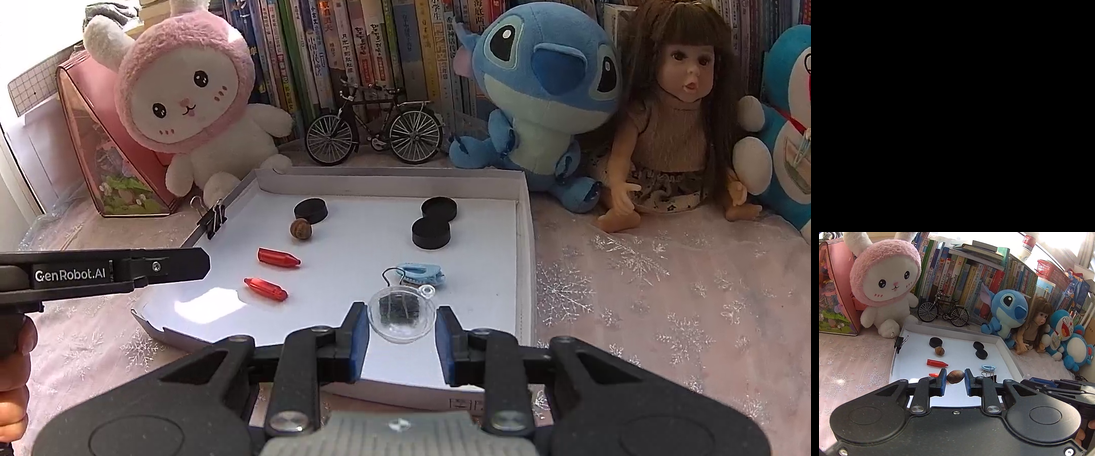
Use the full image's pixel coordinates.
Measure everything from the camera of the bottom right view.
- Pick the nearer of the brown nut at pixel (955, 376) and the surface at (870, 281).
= brown nut at pixel (955, 376)
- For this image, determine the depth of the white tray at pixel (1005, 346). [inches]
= 14.9
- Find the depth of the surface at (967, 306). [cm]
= 48.9
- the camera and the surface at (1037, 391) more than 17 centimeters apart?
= Nope
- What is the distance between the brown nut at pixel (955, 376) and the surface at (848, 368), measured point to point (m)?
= 0.220
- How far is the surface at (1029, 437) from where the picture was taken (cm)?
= 3.5
